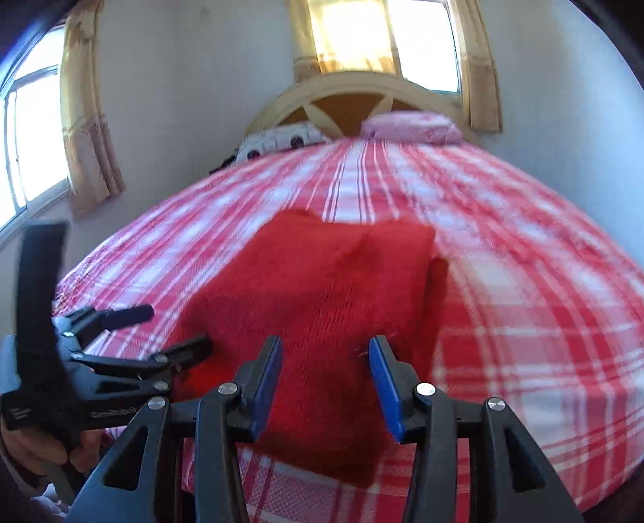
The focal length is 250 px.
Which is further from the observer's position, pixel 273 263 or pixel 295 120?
pixel 295 120

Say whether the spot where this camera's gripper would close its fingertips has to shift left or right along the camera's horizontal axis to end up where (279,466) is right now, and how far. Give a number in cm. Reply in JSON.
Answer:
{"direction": "left", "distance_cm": 2.9}

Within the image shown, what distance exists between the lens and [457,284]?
0.218 metres

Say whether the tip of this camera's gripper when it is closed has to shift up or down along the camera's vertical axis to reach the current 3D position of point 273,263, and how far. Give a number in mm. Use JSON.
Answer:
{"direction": "up", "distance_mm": 48}

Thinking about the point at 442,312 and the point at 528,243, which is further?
the point at 528,243

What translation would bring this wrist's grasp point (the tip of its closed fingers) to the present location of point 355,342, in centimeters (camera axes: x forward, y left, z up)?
(1.1, -1.7, -0.2)

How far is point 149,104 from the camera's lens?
1.206m

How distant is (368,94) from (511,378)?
185.7cm

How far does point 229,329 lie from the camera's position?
0.170m

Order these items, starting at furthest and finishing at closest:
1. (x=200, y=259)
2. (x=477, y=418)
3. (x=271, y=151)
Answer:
1. (x=271, y=151)
2. (x=200, y=259)
3. (x=477, y=418)

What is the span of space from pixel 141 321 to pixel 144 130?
195.0 cm

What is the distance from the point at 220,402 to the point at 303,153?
1.258m

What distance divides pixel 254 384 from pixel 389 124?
4.716 feet

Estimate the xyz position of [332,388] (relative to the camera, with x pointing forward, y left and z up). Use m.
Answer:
(0.130, -0.005, -0.063)

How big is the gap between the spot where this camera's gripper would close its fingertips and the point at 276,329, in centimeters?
4.4

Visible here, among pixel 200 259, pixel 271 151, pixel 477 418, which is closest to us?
pixel 477 418

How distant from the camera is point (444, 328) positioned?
0.589 ft

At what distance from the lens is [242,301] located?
17.8 cm

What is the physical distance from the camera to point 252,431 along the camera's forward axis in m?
0.062

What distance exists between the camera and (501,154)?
4.449ft

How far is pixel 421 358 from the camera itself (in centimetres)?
16.1

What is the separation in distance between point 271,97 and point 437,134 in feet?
4.197

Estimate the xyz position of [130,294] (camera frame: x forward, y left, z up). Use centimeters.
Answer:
(31.0, 31.3, -2.7)

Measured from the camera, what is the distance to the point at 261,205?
51.9 cm

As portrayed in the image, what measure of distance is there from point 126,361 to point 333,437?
0.127 m

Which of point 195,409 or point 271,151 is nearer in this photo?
point 195,409

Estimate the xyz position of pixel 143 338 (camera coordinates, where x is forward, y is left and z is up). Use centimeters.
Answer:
(22.8, 21.3, -7.1)
